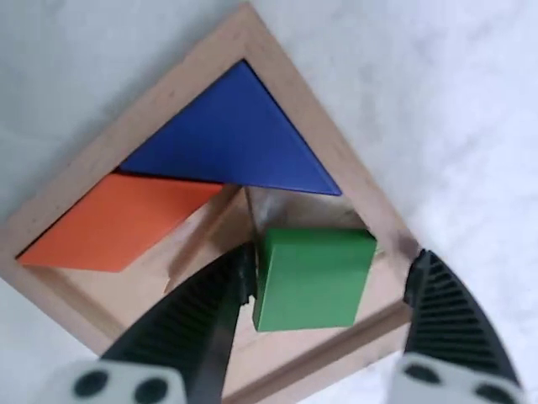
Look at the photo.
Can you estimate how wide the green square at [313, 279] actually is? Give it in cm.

around 3.6 cm

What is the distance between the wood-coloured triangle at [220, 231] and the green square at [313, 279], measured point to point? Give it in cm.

around 3.5 cm

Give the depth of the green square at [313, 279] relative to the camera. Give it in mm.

around 124 mm

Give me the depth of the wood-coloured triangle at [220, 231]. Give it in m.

around 0.128 m

